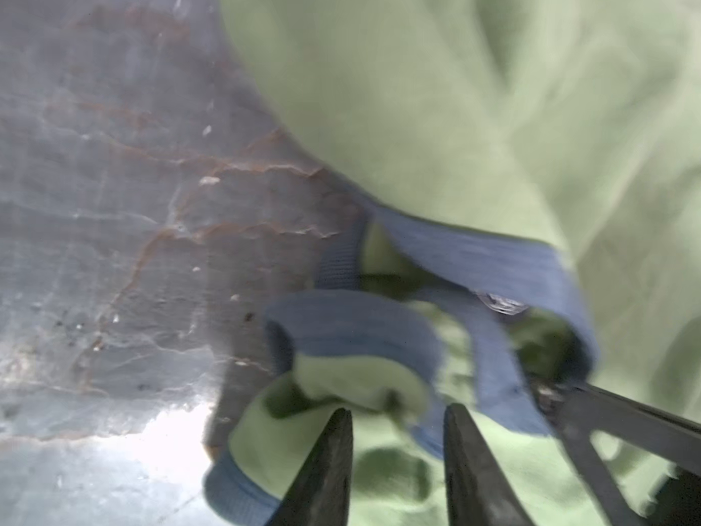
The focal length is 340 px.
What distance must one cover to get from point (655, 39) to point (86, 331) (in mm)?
268

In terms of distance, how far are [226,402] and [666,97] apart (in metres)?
0.240

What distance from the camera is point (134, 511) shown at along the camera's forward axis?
12.4 centimetres

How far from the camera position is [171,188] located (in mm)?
112

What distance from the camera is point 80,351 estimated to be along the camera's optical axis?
0.366 feet

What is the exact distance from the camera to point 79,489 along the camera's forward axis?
4.62 inches

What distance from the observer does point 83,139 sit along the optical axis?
103 mm

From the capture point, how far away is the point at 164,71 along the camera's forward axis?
10.7 centimetres

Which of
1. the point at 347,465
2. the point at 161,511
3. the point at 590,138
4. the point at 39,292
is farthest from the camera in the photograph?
the point at 590,138

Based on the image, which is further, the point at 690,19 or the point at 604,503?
the point at 690,19

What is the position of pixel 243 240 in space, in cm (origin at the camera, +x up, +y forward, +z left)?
(0.8, 12.2, 3.5)

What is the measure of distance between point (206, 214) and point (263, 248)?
20 mm

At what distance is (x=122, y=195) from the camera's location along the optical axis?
10.8 centimetres

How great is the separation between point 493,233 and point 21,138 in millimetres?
125

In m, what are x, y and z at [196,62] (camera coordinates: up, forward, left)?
(0.058, 0.109, 0.046)

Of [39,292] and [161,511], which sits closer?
[39,292]

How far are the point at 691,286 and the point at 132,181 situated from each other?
37.4 centimetres

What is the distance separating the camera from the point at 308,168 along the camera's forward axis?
126mm

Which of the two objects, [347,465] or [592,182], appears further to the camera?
[592,182]

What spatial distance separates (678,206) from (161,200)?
320 mm

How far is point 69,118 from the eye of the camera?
0.102m

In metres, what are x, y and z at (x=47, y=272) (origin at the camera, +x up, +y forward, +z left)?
(-0.002, 0.106, 0.081)

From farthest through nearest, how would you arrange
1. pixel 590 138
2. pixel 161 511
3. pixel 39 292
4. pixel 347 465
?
1. pixel 590 138
2. pixel 161 511
3. pixel 39 292
4. pixel 347 465
